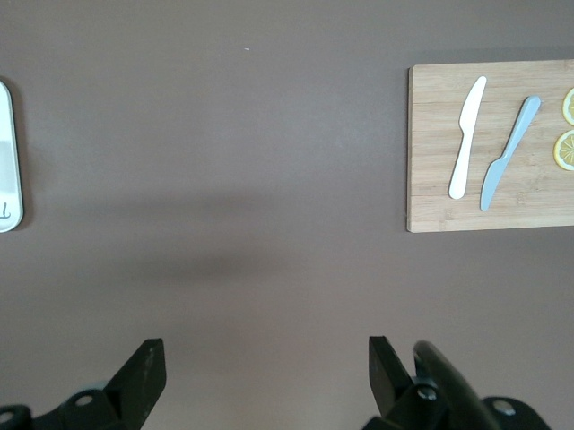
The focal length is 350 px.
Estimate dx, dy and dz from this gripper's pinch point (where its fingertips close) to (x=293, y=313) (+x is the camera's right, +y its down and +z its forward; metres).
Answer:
(0.018, 0.092, 0.382)

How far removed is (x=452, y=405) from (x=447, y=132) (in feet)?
1.541

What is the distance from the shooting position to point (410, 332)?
0.559m

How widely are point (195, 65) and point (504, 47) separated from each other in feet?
1.443

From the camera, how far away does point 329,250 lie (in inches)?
20.91

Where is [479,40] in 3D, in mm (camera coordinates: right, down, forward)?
(271, -251, 490)

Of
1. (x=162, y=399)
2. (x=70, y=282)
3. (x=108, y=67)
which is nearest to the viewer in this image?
(x=108, y=67)

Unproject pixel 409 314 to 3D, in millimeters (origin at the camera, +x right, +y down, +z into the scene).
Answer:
(193, 158, 554)

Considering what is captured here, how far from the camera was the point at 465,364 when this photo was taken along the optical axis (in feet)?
1.877

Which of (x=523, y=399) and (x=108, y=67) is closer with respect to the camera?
(x=108, y=67)

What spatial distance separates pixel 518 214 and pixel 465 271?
117mm

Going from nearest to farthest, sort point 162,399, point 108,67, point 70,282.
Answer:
point 108,67
point 70,282
point 162,399

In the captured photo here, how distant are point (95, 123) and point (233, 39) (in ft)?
0.747

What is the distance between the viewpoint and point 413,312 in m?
0.553

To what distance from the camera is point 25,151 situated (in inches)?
19.34

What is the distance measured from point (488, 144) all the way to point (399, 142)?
0.127 meters

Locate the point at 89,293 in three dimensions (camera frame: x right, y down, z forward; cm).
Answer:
(-30.7, 11.8, 52.8)

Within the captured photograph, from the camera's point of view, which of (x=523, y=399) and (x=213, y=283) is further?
(x=523, y=399)

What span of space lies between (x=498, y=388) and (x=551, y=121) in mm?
438

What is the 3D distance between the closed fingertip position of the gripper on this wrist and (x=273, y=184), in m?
0.364

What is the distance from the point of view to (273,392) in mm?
567

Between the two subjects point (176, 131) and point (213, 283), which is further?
point (213, 283)

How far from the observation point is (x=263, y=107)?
49.4cm

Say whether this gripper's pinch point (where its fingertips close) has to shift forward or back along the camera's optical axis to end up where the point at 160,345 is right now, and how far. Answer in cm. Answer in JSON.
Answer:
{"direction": "back", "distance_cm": 1.9}

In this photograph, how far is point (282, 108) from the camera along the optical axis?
1.624 feet

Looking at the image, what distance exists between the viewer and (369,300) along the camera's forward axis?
547 millimetres

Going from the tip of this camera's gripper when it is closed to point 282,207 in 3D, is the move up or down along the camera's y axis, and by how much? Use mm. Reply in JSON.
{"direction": "up", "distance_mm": 73}
